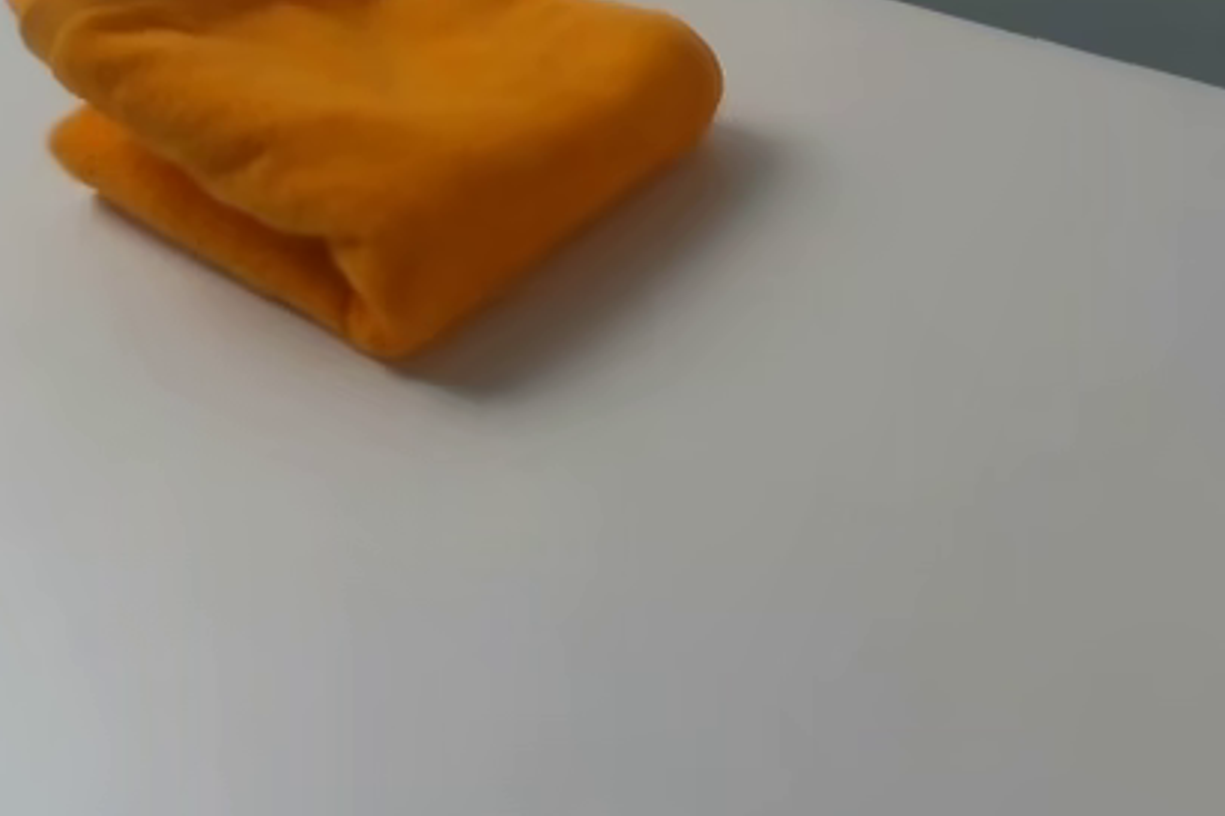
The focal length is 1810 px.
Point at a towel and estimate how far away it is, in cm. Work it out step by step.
Position in the image: (371, 103)
Edges: (10, 3), (601, 215)
Apparent size = √((601 - 10)² + (215 - 3)²) = 628 px
Actual size ≈ 18.9 cm
Distance from the camera = focal length × actual size / apparent size = 1810 × 18.9 / 628 = 54.5 cm
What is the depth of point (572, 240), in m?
0.58
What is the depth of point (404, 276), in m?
0.54
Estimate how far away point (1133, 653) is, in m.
0.47
